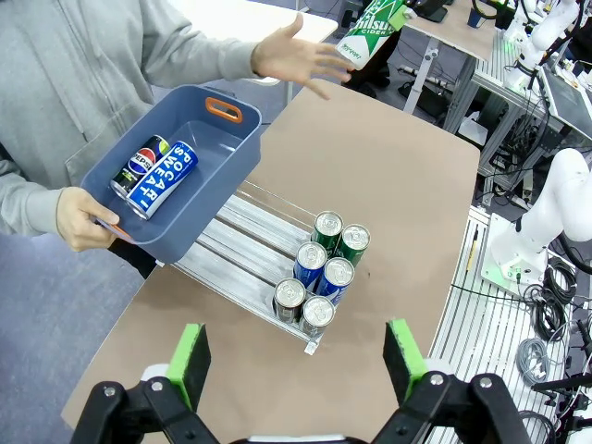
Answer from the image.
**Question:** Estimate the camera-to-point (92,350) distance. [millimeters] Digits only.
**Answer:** 1341

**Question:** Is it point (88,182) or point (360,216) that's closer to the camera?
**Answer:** point (88,182)

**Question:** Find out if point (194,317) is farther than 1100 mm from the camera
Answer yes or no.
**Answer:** No

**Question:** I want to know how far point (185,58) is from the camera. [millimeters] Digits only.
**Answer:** 601

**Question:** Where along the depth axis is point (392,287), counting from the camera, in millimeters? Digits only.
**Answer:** 694

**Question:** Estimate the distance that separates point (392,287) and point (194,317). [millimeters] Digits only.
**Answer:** 421

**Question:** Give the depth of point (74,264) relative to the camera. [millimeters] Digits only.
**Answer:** 1556

